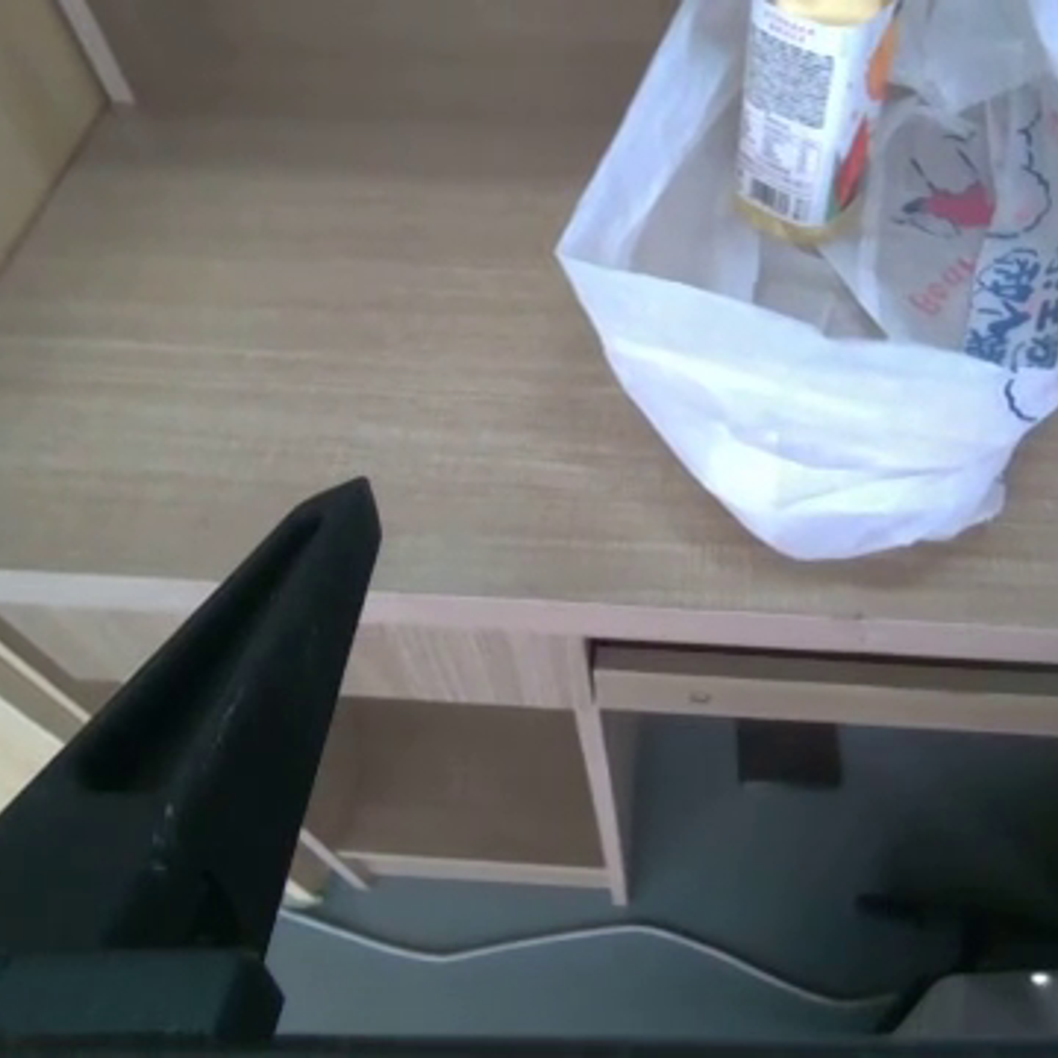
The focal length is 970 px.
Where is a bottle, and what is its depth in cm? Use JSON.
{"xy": [812, 48], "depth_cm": 42.2}
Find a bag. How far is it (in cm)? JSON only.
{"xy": [844, 371], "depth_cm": 35.8}
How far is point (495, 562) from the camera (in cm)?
40.2
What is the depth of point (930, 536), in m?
0.39
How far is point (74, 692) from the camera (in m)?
0.57
